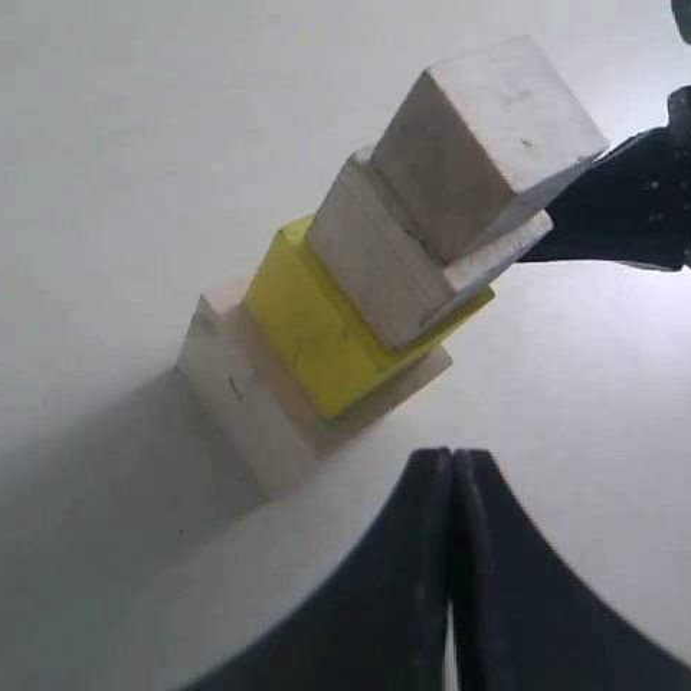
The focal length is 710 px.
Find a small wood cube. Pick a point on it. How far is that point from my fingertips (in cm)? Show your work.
Where the fingertips would meet: pixel (460, 502), depth ≈ 12.0 cm
Small wood cube: pixel (490, 136), depth ≈ 17.0 cm
Ahead = object depth − fingertip depth = 17.0 − 12.0 = 5.0 cm
Right of the fingertips ≈ 0.8 cm
Down from the fingertips ≈ -7.4 cm
Distance = √(ahead² + right² + down²) = √(5.0² + 0.8² + (-7.4)²) = 9.0 cm
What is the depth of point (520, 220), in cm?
20.8
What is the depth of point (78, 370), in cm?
32.0
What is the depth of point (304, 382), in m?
0.274
